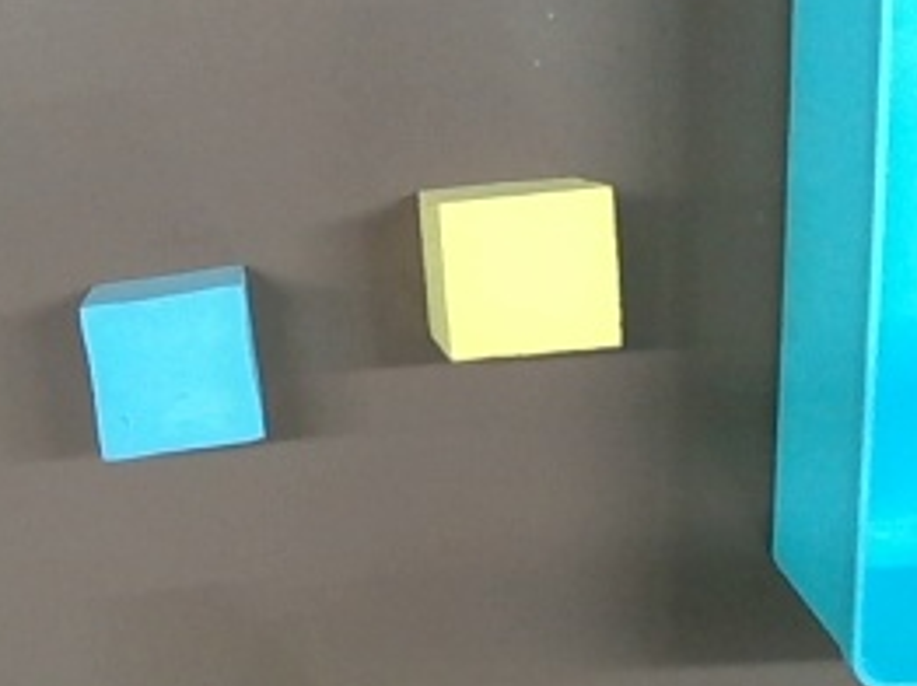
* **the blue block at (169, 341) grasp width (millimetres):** 60
